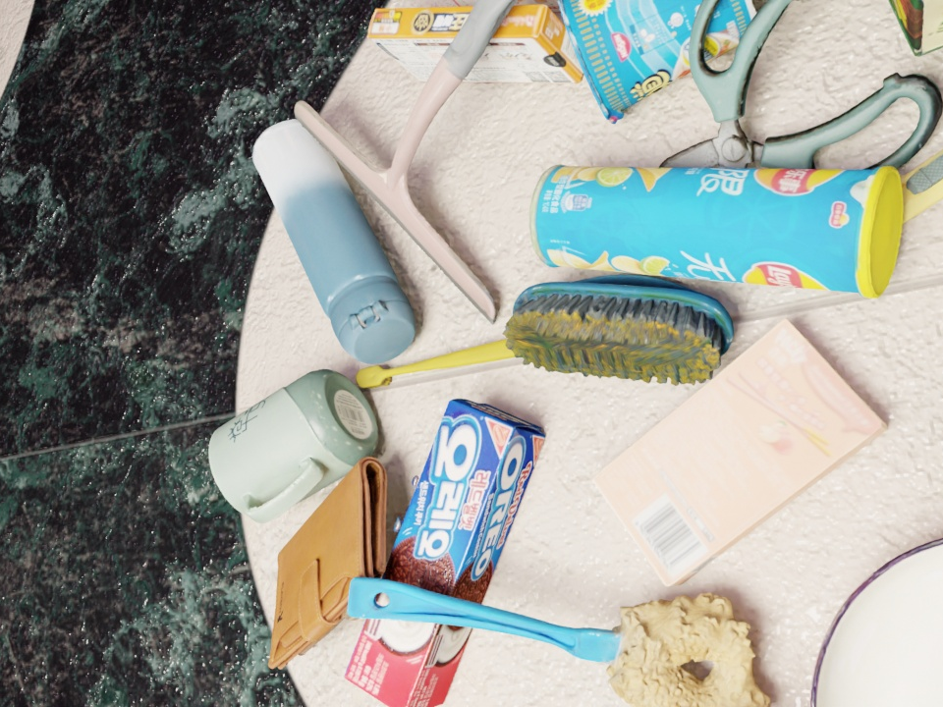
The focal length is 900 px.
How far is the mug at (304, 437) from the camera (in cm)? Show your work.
Opposite edges: (219, 490), (368, 399)
Real span across the line of sight ≈ 13.0 cm
Span in pixels = √((368 − 219)² + (490 − 399)²) = 175 px
Depth = focal length × real span ÷ span in pixels = 900 × 13.0 ÷ 175 = 66.9 cm
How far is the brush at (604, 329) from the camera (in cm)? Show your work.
Opposite edges: (511, 314), (733, 336)
Real span across the line of sight ≈ 14.3 cm
Span in pixels = √((733 − 511)² + (336 − 314)²) = 223 px
Depth = focal length × real span ÷ span in pixels = 900 × 14.3 ÷ 223 = 57.7 cm
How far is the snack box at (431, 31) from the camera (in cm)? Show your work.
Opposite edges: (367, 38), (568, 41)
Real span across the line of sight ≈ 15.1 cm
Span in pixels = √((568 − 367)² + (41 − 38)²) = 201 px
Depth = focal length × real span ÷ span in pixels = 900 × 15.1 ÷ 201 = 67.6 cm
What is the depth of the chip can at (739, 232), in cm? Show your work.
Opposite edges: (532, 232), (902, 232)
Real span across the line of sight ≈ 22.4 cm
Span in pixels = 902 − 532 = 370 px
Depth = focal length × real span ÷ span in pixels = 900 × 22.4 ÷ 370 = 54.5 cm
